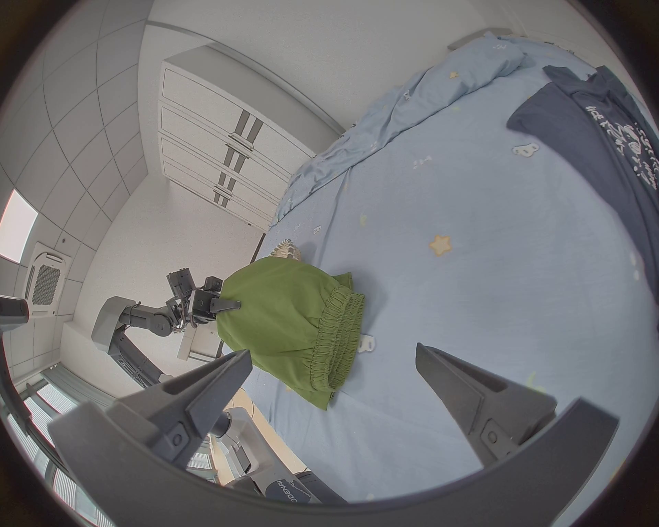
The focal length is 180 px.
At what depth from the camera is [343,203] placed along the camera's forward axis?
1.852 ft

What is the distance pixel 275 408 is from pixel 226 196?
2257mm

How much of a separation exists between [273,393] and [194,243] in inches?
129.50

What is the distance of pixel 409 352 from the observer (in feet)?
0.709

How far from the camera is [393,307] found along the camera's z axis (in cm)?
26.9

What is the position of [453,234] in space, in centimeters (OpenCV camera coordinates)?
(19.0, -4.5, 23.8)

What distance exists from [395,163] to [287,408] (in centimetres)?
67.5

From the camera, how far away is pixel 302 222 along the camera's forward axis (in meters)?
0.796

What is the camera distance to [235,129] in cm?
109.5

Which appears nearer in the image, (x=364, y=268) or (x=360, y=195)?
(x=364, y=268)

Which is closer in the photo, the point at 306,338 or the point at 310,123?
the point at 306,338

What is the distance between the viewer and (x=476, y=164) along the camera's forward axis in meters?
0.238

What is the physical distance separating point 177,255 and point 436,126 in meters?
3.665

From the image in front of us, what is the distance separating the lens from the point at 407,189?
14.11 inches

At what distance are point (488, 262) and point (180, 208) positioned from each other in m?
3.945

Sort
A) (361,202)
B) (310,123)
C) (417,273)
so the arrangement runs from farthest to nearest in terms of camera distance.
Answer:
(310,123) > (361,202) > (417,273)

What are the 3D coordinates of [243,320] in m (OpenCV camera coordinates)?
(-0.149, 0.098, 0.287)

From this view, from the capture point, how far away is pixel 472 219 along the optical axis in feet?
0.717

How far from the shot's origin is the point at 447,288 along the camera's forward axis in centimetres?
21.4

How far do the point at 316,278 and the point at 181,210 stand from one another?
145.37 inches

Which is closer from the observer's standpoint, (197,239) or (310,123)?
(310,123)

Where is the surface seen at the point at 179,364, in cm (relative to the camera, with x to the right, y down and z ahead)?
(-256.1, 170.7, 224.3)

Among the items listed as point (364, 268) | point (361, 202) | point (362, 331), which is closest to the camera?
point (362, 331)
